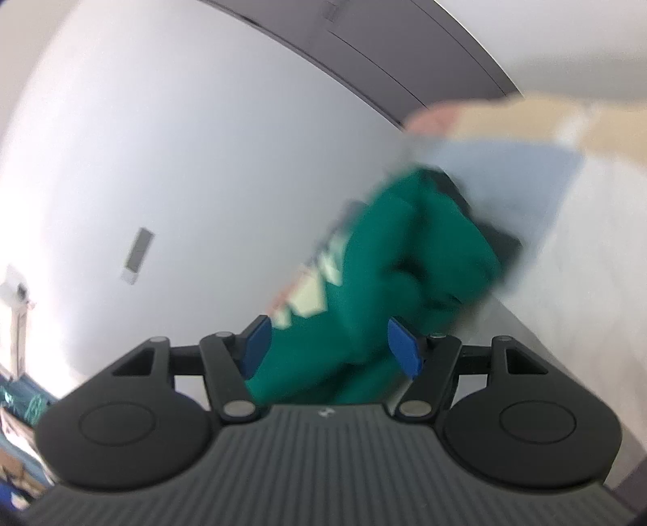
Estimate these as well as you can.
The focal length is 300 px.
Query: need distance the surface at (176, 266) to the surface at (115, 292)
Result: About 1.6ft
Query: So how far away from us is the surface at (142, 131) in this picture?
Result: About 4.4ft
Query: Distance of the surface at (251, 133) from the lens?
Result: About 4.9ft
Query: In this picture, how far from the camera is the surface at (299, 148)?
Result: About 5.2ft
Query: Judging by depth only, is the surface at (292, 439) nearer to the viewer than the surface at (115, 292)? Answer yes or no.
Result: Yes
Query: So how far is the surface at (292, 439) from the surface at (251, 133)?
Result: About 5.5ft
